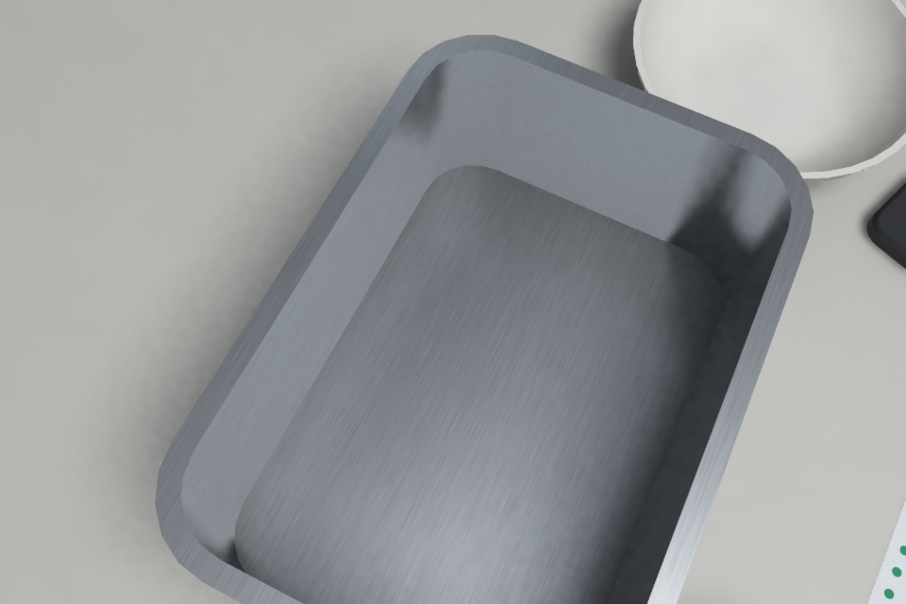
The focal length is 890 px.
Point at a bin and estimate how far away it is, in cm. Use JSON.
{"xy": [495, 350], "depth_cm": 35.3}
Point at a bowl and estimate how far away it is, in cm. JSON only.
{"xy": [785, 74], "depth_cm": 41.2}
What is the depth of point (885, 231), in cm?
37.4
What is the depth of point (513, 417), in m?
0.342
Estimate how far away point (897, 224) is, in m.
0.376
